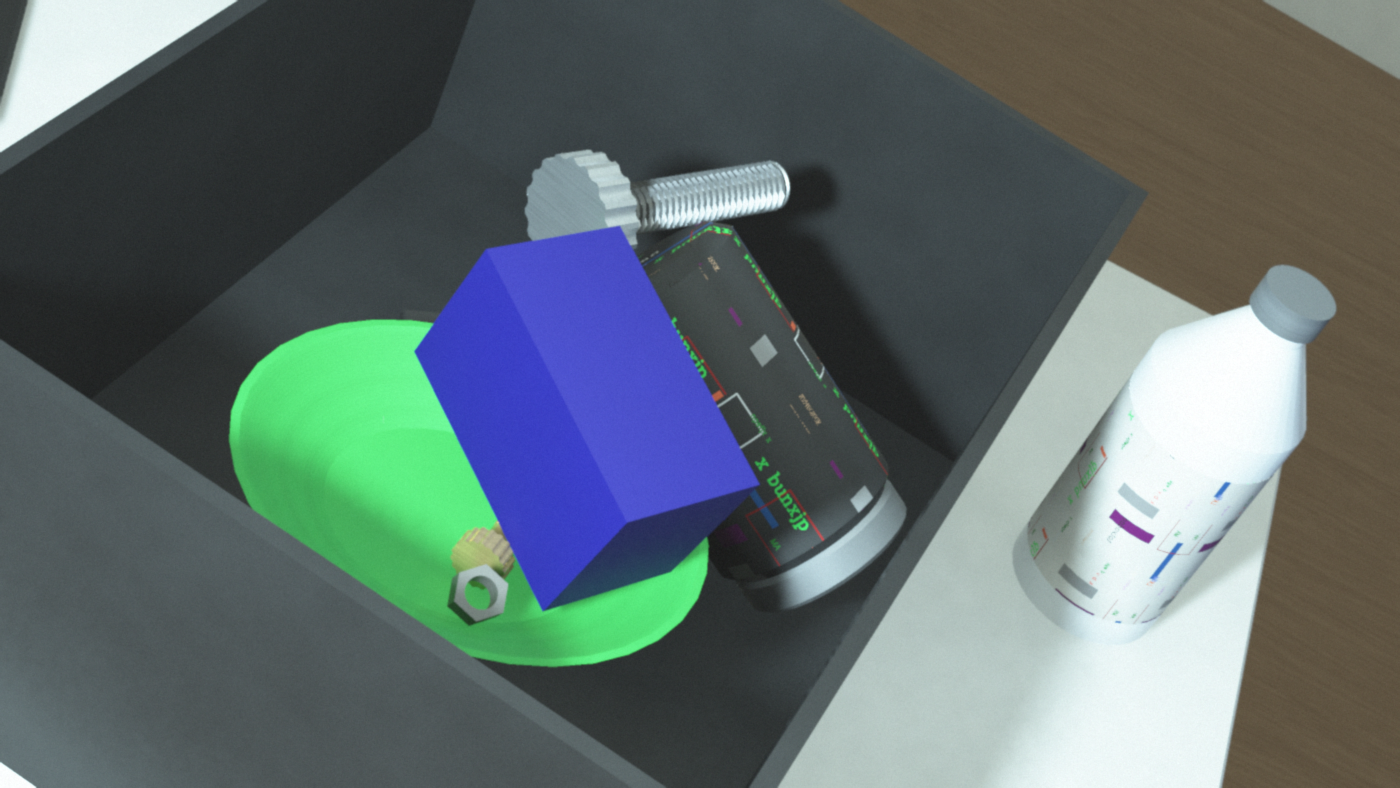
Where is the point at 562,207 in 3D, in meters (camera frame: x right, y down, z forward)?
(-0.050, -0.068, 0.796)

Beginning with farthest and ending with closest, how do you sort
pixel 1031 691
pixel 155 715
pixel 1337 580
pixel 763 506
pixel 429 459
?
pixel 1337 580
pixel 1031 691
pixel 763 506
pixel 429 459
pixel 155 715

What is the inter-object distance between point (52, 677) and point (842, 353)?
41.6cm

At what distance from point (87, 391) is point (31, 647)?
0.171 metres

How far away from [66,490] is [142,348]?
0.758ft

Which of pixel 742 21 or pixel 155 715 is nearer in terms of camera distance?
pixel 155 715

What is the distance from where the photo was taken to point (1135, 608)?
92.6 centimetres

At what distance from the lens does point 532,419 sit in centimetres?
67.5

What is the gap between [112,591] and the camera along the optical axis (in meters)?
0.640

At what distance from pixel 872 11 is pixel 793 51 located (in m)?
1.969

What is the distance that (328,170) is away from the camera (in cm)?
92.3

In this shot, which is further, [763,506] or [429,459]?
[763,506]

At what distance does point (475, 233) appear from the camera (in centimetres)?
97.6

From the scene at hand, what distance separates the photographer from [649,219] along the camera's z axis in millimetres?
813

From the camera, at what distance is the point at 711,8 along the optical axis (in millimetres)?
916

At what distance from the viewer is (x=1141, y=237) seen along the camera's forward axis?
2.698m

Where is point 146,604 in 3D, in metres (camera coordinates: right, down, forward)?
(-0.161, 0.061, 0.636)
